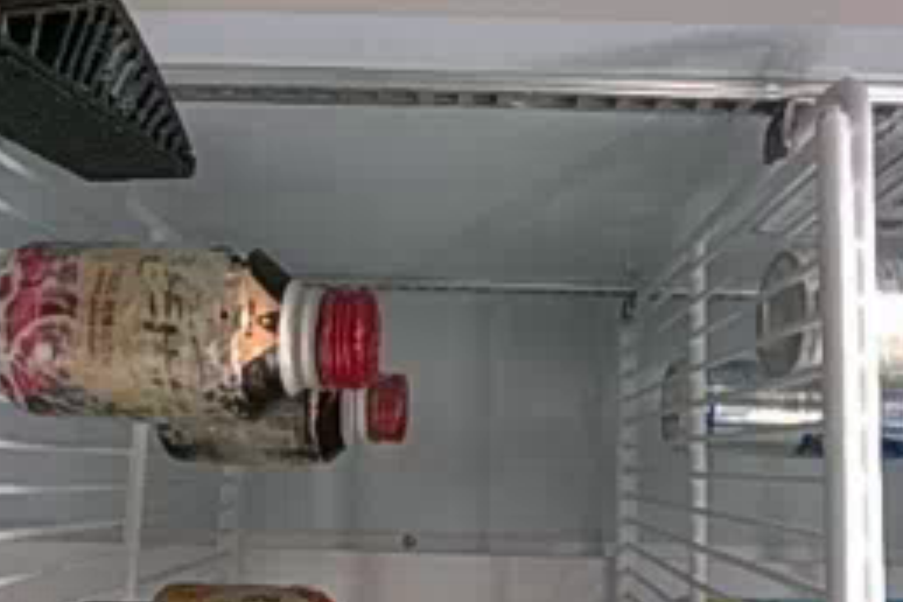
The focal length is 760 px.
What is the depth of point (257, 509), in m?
0.558
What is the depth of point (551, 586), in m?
0.536
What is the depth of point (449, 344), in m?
0.567
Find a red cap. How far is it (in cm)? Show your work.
Location: (351, 306)
Edges: (350, 292), (350, 386)
Span in the image = 386 - 292 = 94 px
True span ≈ 3.3 cm
Distance = focal length × true span / span in the image = 760 × 3.3 / 94 = 26.7 cm
